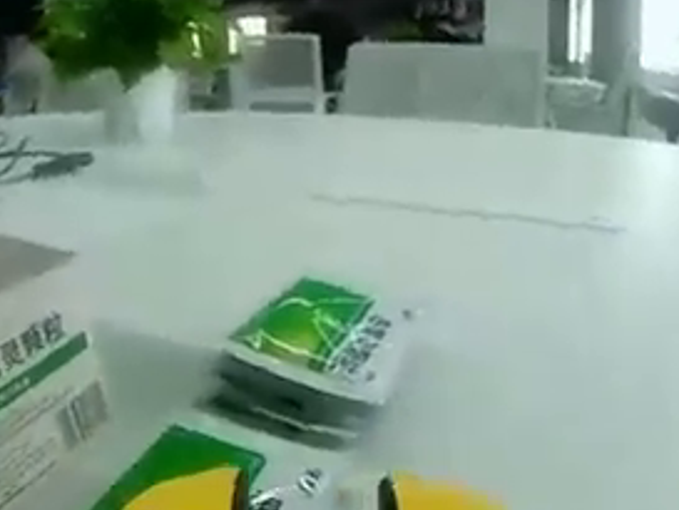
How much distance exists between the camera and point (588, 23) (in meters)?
3.94

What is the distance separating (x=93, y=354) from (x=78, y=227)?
292 millimetres

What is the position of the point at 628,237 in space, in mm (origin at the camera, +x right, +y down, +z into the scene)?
(241, -12, 394)

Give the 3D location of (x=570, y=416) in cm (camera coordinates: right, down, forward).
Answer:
(9.6, 6.9, 19.8)

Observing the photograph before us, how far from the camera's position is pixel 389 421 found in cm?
20.3

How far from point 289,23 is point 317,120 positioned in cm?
370.6

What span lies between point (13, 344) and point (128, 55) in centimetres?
76.7

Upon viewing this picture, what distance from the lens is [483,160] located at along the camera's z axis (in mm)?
667

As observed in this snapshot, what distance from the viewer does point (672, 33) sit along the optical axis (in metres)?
2.50

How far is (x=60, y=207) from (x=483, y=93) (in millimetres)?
918

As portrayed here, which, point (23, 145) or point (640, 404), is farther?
point (23, 145)

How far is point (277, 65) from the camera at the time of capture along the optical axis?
270.6 centimetres

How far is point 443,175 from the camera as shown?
58.9 cm

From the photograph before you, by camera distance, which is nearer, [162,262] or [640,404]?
[640,404]

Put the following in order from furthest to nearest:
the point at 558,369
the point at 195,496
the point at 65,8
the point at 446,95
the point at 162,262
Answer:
the point at 446,95 → the point at 65,8 → the point at 162,262 → the point at 558,369 → the point at 195,496

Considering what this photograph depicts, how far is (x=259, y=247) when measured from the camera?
383 mm

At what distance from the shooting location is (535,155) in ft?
2.31

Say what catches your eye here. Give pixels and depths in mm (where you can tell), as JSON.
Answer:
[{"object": "potted plant", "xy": [133, 21], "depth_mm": 752}, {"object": "green ganmaoling bag", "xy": [162, 468]}]
